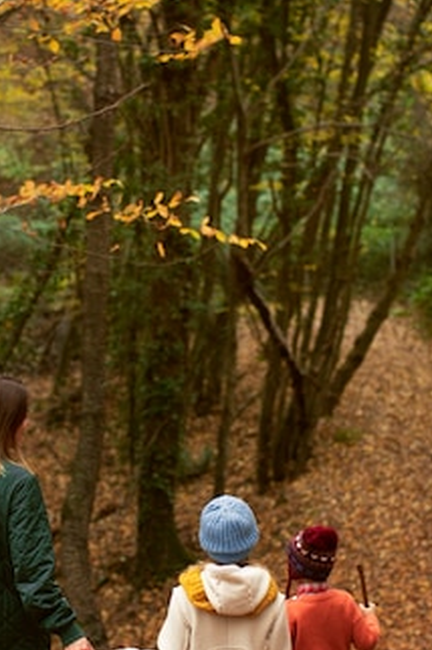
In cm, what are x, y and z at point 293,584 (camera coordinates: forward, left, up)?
(500, -34, -114)

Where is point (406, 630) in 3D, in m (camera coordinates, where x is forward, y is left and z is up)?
(10.39, -1.74, -2.80)

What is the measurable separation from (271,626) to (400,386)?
12397 millimetres

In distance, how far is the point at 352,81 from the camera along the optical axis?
543 inches

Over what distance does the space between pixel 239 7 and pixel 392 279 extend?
417cm

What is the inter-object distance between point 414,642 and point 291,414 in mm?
4162

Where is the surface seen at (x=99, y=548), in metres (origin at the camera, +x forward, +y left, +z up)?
(13.86, 1.43, -2.75)

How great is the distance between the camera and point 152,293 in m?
11.5

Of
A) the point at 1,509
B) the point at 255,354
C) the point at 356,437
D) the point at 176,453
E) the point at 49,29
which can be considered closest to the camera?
the point at 1,509

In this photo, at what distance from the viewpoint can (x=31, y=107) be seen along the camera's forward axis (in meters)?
17.9

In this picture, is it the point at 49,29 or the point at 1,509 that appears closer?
the point at 1,509

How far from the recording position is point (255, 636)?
13.1 ft

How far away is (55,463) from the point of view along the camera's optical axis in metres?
16.3

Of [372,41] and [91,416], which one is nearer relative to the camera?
[91,416]

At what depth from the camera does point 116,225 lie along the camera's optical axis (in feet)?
41.9

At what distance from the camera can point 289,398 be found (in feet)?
48.8

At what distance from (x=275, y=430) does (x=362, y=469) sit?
1145mm

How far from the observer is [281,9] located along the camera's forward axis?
12446 mm

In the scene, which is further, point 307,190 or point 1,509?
point 307,190

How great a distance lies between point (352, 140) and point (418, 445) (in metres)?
3.99

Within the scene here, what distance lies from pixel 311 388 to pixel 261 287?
63.8 inches

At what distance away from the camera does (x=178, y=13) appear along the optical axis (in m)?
11.0

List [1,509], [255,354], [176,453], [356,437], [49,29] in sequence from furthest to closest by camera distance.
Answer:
[255,354] → [356,437] → [176,453] → [49,29] → [1,509]
